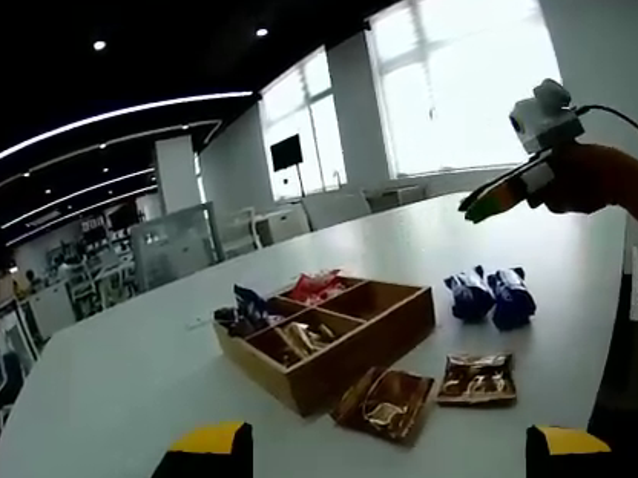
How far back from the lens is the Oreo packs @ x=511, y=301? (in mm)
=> 293
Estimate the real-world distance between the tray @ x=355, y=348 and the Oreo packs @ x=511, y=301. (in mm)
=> 175
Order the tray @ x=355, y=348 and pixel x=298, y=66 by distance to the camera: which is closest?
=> tray @ x=355, y=348
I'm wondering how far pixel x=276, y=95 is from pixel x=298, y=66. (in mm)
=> 644
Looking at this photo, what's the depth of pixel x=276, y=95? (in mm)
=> 4370
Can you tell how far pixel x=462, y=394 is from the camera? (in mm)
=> 212
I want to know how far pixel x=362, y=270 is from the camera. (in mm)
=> 655
